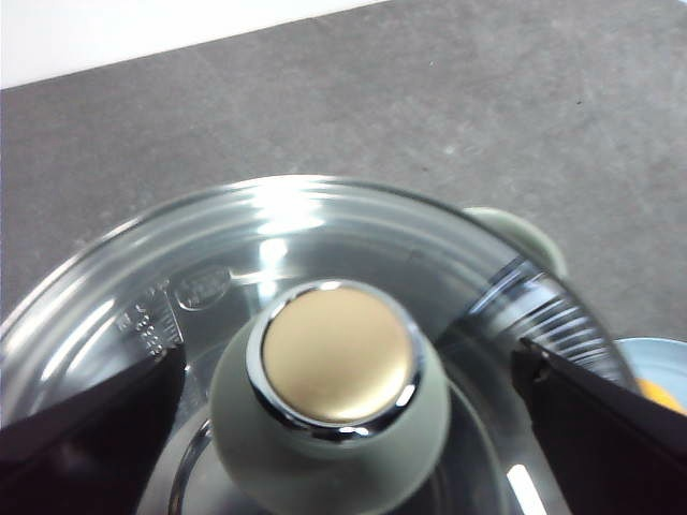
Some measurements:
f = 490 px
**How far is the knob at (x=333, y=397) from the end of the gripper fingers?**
0.5 inches

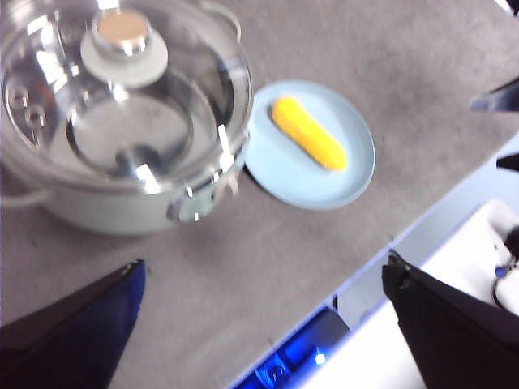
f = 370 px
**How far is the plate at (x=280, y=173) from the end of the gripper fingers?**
14.6 inches

